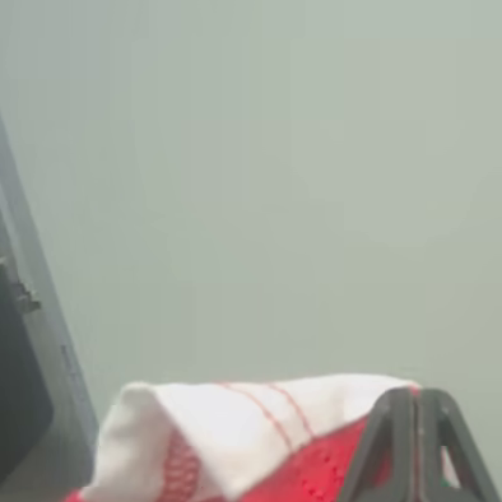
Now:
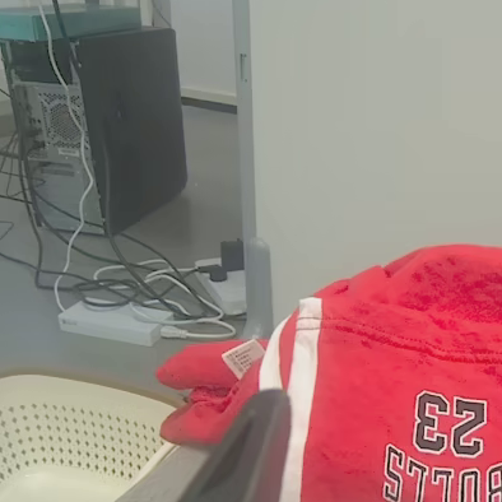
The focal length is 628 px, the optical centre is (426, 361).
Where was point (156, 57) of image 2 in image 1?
out of view
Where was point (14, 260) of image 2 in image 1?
out of view
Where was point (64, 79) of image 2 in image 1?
out of view
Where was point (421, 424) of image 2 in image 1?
out of view
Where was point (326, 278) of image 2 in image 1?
out of view
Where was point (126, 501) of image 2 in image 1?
out of view
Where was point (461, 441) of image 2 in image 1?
out of view
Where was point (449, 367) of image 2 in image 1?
out of view
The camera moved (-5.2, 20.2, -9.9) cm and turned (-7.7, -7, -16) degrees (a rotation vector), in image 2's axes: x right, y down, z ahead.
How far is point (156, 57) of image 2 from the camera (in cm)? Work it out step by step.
Same point in image 1: out of view, so can't triangulate
Depth by eye ≈ 164.1 cm
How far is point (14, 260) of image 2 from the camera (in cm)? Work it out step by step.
Same point in image 1: out of view, so can't triangulate
Depth by eye ≈ 147.0 cm
